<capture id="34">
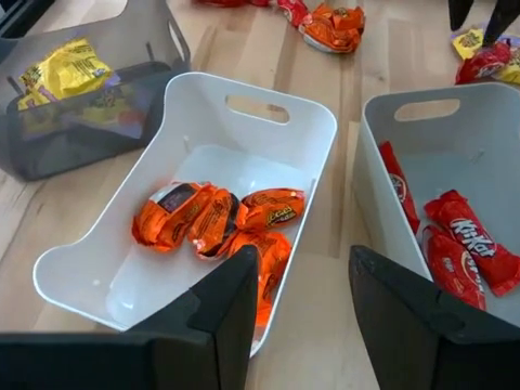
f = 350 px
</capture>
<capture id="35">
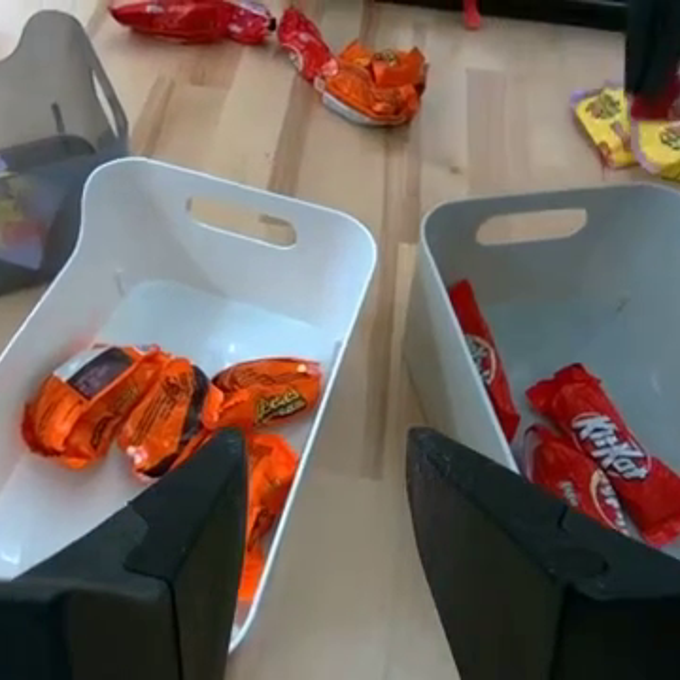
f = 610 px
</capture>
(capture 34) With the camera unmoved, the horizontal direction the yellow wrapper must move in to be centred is right.
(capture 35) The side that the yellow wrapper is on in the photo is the right.
